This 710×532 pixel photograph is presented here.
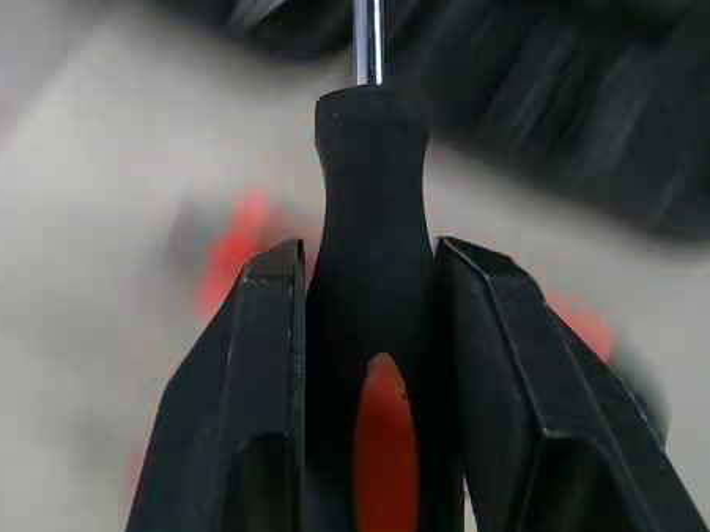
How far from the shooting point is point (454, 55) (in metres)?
0.20

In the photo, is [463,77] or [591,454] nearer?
[591,454]

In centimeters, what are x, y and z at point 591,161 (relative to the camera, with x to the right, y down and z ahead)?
(7.0, -3.1, 18.8)

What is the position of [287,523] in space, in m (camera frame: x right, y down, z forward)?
(-0.007, 0.025, 0.061)

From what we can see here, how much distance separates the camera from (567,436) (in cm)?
6.1

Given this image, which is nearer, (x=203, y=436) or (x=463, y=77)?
(x=203, y=436)

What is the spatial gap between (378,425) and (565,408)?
0.03 meters

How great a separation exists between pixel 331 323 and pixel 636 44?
172 mm

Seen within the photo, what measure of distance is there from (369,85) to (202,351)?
5.2cm

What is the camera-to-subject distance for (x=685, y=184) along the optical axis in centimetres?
18.6

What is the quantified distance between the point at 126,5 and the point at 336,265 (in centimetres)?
16.4

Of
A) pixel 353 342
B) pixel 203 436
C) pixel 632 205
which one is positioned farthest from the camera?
pixel 632 205

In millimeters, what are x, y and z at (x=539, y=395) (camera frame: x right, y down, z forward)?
(18, 13, 64)

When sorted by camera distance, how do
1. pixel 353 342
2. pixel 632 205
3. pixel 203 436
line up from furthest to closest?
pixel 632 205, pixel 353 342, pixel 203 436

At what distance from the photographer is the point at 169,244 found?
7.02 inches

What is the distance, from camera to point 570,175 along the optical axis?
186mm

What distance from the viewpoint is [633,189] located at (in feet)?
0.61

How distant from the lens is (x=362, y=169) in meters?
0.09

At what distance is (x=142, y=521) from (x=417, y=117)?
6.7cm

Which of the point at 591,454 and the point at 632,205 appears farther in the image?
the point at 632,205

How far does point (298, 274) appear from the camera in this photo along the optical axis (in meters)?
0.08

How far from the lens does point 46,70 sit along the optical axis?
19.7 centimetres
